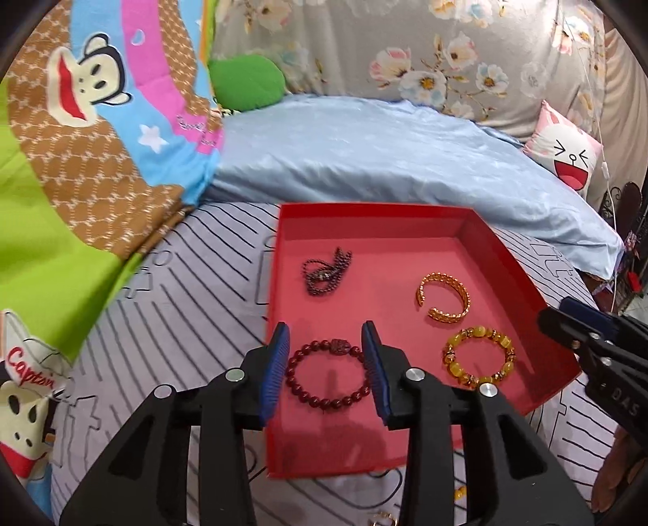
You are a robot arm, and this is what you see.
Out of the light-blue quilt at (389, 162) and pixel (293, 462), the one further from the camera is the light-blue quilt at (389, 162).
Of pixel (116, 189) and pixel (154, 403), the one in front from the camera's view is pixel (154, 403).
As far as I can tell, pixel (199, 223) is 30.9cm from the camera.
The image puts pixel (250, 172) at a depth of 37.4cm.
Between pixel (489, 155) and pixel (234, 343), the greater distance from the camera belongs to pixel (489, 155).
